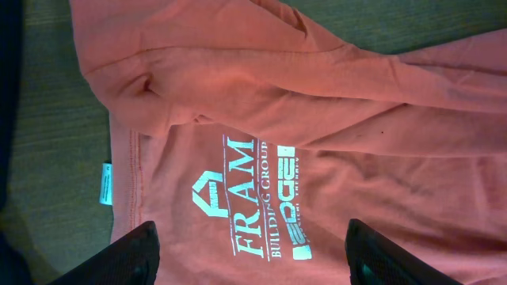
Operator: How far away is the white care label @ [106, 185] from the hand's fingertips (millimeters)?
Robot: 169
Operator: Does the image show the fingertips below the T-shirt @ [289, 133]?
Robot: yes
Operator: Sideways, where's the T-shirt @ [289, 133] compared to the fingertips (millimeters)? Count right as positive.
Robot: 29
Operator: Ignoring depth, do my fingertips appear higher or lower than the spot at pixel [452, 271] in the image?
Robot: higher
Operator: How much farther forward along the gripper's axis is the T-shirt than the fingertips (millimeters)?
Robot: 119
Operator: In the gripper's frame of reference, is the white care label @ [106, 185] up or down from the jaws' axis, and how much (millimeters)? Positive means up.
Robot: -53
